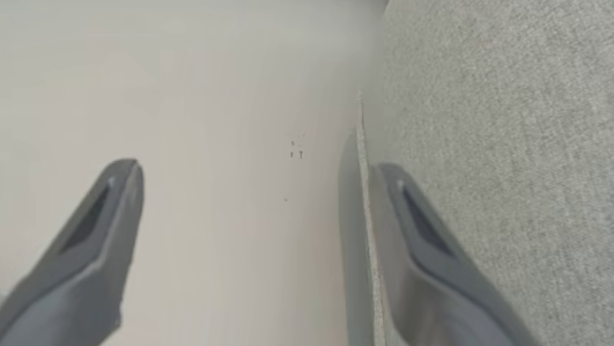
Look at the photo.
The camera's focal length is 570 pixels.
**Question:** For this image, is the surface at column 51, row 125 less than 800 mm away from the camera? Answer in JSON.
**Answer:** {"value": true}

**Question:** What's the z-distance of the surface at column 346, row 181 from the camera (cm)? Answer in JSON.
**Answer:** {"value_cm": 52.7}

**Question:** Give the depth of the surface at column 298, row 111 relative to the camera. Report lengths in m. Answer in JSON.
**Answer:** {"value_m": 0.560}

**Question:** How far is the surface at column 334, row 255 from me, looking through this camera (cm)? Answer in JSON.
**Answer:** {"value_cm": 48.6}

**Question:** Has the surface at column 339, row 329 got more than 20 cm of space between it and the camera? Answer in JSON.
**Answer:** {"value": true}

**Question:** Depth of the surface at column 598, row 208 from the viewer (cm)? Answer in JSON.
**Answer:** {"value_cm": 18.6}

